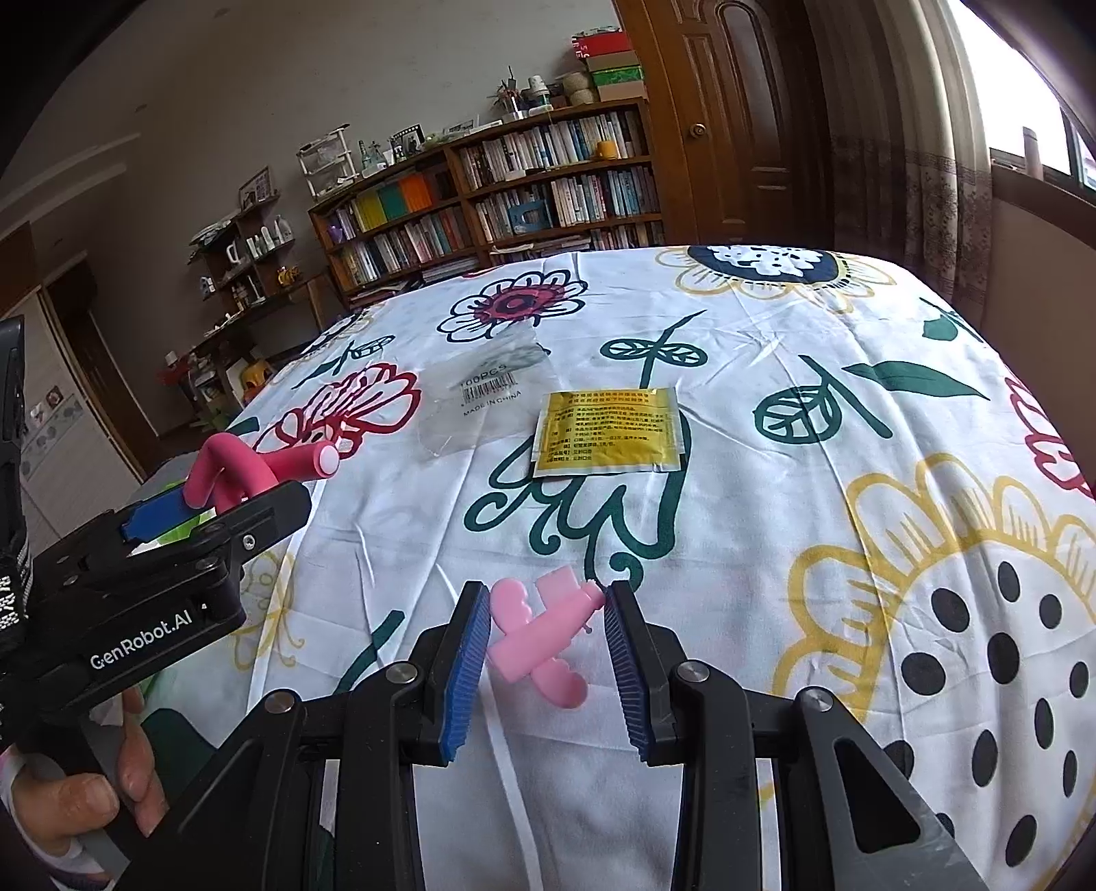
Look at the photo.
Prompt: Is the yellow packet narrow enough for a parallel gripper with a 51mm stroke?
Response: No.

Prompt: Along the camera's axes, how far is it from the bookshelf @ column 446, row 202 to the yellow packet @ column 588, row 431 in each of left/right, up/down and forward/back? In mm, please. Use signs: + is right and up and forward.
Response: 464, -1178, -1274

